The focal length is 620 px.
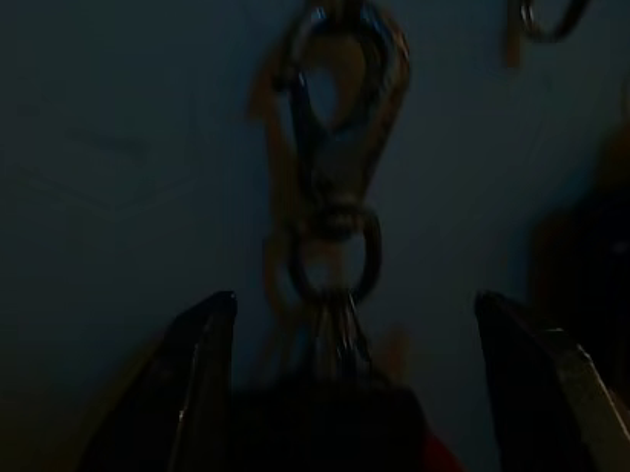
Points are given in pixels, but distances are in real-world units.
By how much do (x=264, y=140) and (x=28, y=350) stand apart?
2.31 inches

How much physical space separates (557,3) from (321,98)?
0.194 ft

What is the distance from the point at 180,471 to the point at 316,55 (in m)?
0.08

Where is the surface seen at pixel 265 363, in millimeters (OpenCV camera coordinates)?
(-10, 26, 126)

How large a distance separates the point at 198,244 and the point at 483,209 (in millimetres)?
65

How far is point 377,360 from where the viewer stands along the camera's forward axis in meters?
0.14

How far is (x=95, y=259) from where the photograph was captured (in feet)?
0.37

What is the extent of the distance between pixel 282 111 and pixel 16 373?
7.0 cm

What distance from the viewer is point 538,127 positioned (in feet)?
0.46

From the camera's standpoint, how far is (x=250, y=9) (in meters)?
0.11

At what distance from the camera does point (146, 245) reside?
11.5cm

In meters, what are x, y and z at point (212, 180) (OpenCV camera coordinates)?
(-0.019, -0.010, 0.115)

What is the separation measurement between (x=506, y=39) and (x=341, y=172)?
0.05 meters

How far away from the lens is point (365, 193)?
115 mm

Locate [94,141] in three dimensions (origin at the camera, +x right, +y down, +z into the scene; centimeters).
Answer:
(-3.9, -1.7, 10.8)

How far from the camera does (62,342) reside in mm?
113

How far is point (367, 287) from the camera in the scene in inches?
4.77

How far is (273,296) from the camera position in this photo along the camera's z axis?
0.12 metres
